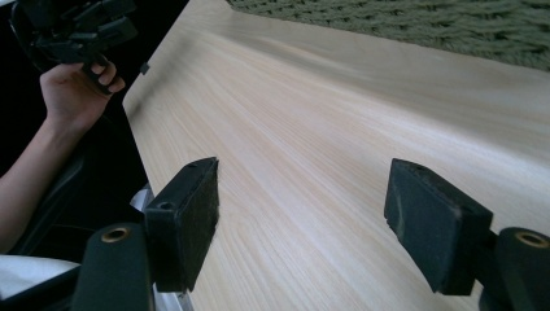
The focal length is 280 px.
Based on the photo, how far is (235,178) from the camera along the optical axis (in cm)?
24.9

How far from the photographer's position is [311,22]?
26.2 centimetres

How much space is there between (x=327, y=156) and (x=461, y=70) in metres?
0.09

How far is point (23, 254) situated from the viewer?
0.47 meters

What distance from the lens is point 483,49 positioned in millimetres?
146

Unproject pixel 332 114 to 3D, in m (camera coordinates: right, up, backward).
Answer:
(0.043, 0.030, -0.207)

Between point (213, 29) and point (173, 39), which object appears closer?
point (213, 29)

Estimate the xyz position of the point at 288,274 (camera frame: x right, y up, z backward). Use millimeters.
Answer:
(9, -75, -178)

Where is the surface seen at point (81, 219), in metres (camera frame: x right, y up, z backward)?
(-0.348, -0.116, -0.504)

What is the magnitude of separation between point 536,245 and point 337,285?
0.11 meters

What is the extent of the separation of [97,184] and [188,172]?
48.7cm

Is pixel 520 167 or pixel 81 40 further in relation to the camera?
pixel 81 40

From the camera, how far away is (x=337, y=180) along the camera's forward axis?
0.18m

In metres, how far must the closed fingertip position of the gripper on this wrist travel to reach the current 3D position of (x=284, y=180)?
0.10

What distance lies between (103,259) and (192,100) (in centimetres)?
33.6

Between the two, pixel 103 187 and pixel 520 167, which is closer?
pixel 520 167

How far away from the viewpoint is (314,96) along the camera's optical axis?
0.23m

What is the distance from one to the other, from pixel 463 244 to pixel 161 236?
7.2 cm

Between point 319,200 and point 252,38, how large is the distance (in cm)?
23.2

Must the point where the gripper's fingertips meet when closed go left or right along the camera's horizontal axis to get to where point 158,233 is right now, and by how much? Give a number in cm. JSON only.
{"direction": "left", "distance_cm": 3.6}

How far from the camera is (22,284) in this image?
0.999 feet

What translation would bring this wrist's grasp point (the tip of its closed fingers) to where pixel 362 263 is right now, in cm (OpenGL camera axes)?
(3.9, -5.2, -3.9)

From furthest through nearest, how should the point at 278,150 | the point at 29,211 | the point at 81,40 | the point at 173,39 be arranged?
the point at 173,39 > the point at 29,211 > the point at 81,40 > the point at 278,150

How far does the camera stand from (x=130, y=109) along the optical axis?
0.53 m

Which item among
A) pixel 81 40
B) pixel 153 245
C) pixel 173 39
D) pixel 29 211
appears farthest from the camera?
pixel 173 39

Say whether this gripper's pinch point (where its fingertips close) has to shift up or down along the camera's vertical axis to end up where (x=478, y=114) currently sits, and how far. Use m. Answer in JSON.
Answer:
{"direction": "up", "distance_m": 0.028}

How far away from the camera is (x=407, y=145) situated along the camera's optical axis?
0.16 m
